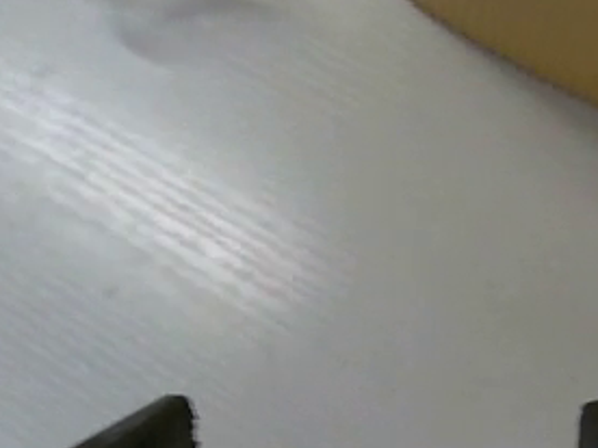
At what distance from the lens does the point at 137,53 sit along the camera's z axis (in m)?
0.311

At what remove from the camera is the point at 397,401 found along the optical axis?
276mm

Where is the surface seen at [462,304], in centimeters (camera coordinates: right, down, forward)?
(5.5, 2.7, 28.0)

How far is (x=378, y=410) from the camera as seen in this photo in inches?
10.87

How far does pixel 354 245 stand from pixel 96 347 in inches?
3.63

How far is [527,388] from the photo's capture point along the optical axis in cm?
27.2

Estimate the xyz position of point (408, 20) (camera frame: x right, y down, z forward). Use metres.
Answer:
(0.039, -0.071, 0.302)

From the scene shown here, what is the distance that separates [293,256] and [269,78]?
63mm

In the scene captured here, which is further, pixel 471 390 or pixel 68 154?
pixel 68 154

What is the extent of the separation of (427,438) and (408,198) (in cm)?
8.1

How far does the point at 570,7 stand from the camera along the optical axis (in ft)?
0.752

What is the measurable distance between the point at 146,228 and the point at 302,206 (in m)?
0.053

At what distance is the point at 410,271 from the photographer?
0.932 feet

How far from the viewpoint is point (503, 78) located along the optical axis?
0.294 meters

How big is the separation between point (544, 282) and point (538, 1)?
9.3 cm

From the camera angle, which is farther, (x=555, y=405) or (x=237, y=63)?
(x=237, y=63)

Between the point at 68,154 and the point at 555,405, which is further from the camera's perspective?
the point at 68,154

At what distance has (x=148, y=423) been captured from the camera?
0.129m

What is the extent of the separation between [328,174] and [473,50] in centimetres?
6.7

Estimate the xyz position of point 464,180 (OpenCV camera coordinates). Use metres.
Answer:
(0.057, -0.015, 0.289)

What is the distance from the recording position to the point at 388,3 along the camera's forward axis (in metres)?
0.305
